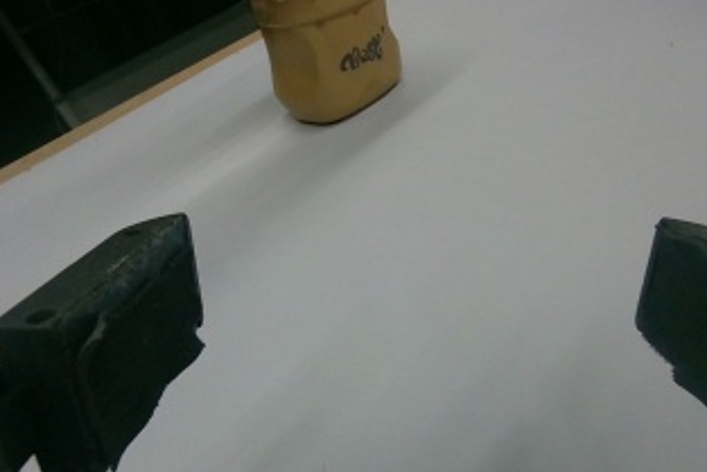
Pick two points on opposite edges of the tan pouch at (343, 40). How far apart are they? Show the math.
True size ~ 7.2 cm
Edge pixels: (273, 59), (388, 29)
Size in pixels = sqrt((388 - 273)**2 + (59 - 29)**2) = 119 px
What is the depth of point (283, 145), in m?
0.302
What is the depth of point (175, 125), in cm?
36.9
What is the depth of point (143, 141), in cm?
36.2
